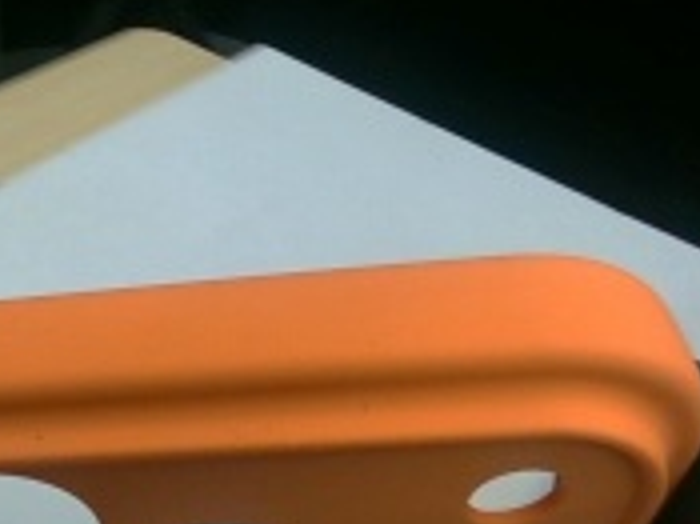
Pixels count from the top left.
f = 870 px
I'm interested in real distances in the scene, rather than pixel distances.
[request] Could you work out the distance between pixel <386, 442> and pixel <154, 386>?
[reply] ~1.9 centimeters.
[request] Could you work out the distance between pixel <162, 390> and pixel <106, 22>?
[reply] ~163.1 centimeters.
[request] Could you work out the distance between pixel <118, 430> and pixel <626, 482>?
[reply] ~4.2 centimeters.
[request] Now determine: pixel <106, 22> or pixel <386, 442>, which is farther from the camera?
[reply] Pixel <106, 22>.
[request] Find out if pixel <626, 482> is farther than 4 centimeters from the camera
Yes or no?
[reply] Yes.
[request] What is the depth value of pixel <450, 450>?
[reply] ~7.1 centimeters.
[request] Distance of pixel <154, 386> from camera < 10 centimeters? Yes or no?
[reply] Yes.
